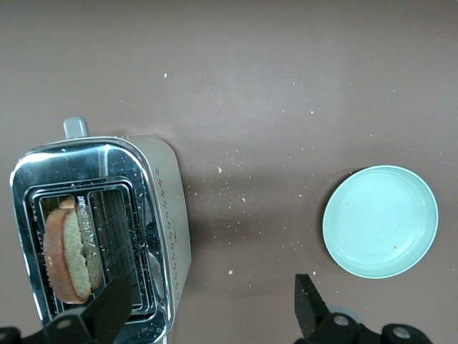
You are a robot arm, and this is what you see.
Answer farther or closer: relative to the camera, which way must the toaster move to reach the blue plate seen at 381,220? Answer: farther
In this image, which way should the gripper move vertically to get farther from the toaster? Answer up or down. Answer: down
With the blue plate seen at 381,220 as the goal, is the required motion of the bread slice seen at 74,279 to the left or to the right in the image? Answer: right
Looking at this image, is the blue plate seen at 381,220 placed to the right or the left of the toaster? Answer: right
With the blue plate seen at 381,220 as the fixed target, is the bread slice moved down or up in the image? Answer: up
